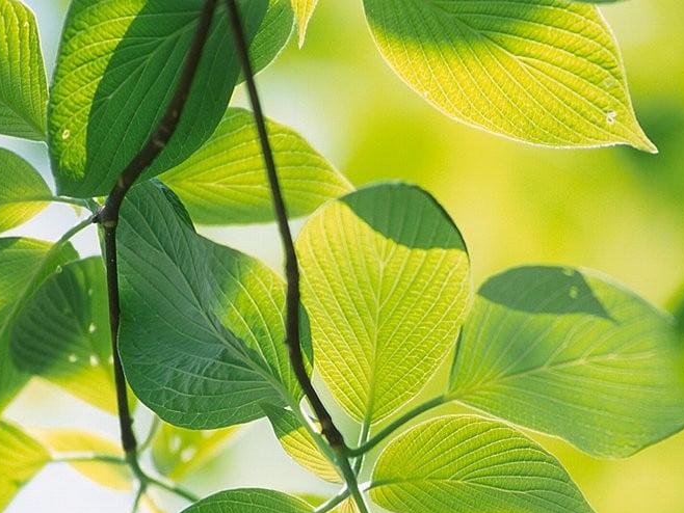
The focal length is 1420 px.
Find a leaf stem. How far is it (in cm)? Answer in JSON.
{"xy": [399, 424], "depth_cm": 37.0}
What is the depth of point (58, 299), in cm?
40.7
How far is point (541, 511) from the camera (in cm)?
35.0
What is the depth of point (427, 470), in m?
0.363
